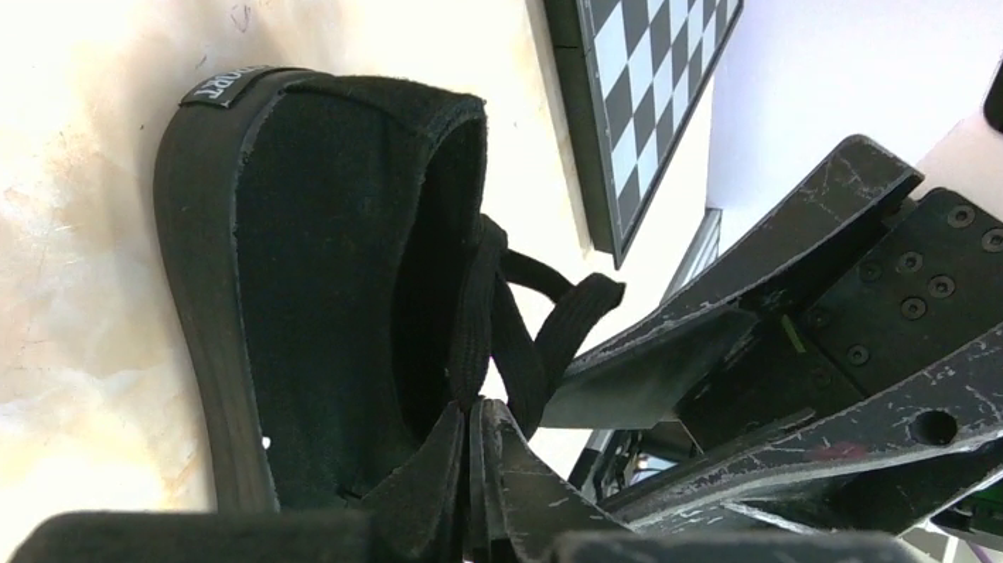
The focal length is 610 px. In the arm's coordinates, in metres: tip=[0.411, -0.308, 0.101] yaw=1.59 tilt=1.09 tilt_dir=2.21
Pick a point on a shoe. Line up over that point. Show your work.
Shoe: at (340, 262)
Going straight down, the gripper lands at: (390, 388)
Gap right in the image ≈ -0.013 m
Gap up in the image ≈ 0.035 m
Image right, in the arm's axes = (cos(yaw), sin(yaw)) = (cos(1.59), sin(1.59)) = (-0.019, 1.000)
Image up, in the arm's axes = (-sin(yaw), cos(yaw)) = (-1.000, -0.019)
Move = gap right × image right + gap up × image up = -0.013 × (-0.019, 1.000) + 0.035 × (-1.000, -0.019) = (-0.035, -0.014) m
Target = tip + move = (0.411, -0.308) + (-0.035, -0.014) = (0.376, -0.322) m
Length of the move = √((-0.035)² + (-0.014)²) = 0.038 m
Lined up already (within 0.02 m)? 0.038 ≥ 0.02, so no
